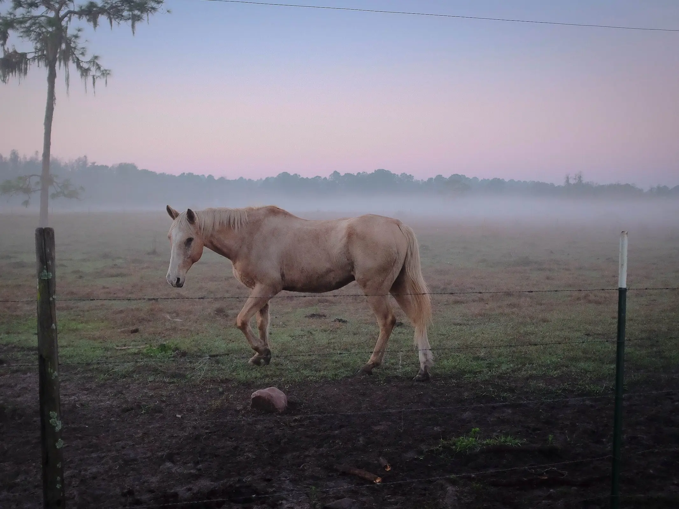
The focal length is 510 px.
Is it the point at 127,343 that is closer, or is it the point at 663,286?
the point at 127,343

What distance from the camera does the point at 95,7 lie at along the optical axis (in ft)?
62.4

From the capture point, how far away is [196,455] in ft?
13.2

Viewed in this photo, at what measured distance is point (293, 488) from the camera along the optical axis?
3.55 meters

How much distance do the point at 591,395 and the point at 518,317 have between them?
4.08m

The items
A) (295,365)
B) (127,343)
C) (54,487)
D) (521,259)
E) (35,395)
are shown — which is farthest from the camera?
(521,259)

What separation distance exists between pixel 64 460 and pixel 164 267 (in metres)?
13.8

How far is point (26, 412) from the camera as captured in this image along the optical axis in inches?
192

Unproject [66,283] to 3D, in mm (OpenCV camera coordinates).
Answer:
(-7378, 777, 13688)

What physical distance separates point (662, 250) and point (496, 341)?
21519 millimetres

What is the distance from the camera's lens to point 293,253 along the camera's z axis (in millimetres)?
6609

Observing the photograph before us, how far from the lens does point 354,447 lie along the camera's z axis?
4.20 m

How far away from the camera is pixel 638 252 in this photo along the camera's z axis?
2347 centimetres

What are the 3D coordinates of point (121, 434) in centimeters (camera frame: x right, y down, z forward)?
(-190, 157, 442)

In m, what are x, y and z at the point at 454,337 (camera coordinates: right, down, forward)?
(1.80, 1.30, 7.96)

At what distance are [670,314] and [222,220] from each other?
27.1 feet

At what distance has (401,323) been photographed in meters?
9.10

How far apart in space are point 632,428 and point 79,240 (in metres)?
26.9

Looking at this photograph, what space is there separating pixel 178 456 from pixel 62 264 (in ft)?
51.6

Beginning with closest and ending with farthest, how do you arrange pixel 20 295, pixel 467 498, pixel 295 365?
pixel 467 498, pixel 295 365, pixel 20 295

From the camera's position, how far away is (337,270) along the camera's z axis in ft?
21.4

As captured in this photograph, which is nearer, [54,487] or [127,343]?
[54,487]

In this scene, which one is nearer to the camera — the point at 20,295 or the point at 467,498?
the point at 467,498
